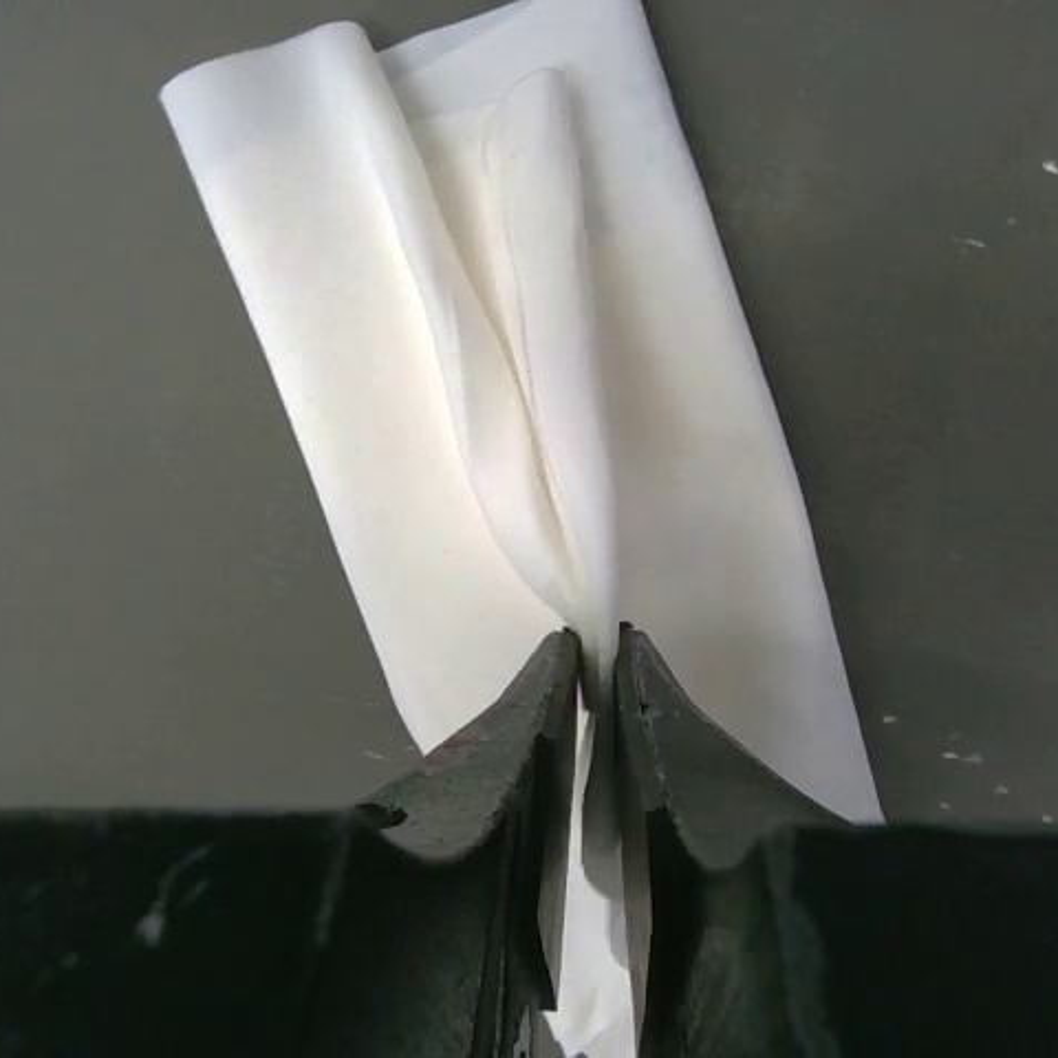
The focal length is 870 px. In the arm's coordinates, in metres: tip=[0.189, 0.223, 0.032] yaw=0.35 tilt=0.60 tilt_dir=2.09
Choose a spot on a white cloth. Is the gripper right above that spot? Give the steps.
White cloth: pixel (459, 219)
Going straight down, the gripper lands at: (597, 653)
Error right in the image ≈ -0.027 m
Error up in the image ≈ 0.073 m
Image right, in the arm's axes = (cos(yaw), sin(yaw)) = (cos(0.35), sin(0.35)) = (0.939, 0.343)
Image up, in the arm's axes = (-sin(yaw), cos(yaw)) = (-0.343, 0.939)
Move = error right · image right + error up · image up = -0.027 · (0.939, 0.343) + 0.073 · (-0.343, 0.939) = (-0.050, 0.059) m
Goal = tip + move = (0.189, 0.223) + (-0.050, 0.059) = (0.139, 0.282) m
Distance to move = √((-0.050)² + 0.059²) = 0.077 m
Lined up (within 0.02 m)? 0.077 ≥ 0.02, so no
